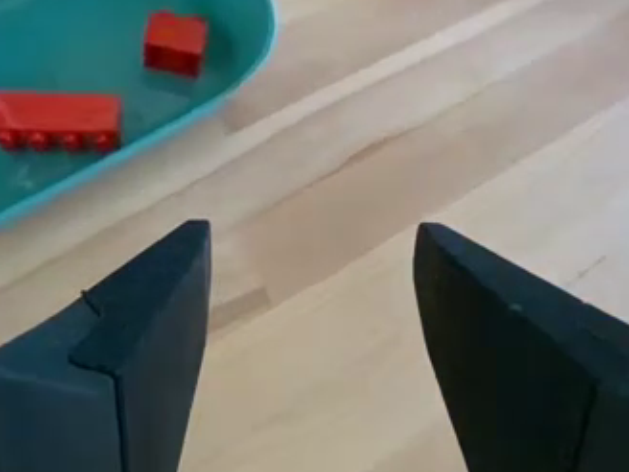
<question>In terms of width, is the red block near column 177, row 33 smaller than 6 centimetres? (Y/N)</question>
<answer>Y</answer>
<question>which way should the red block near column 177, row 33 move sideways to be horizontally centered in the image? one word please.</question>
<answer>right</answer>
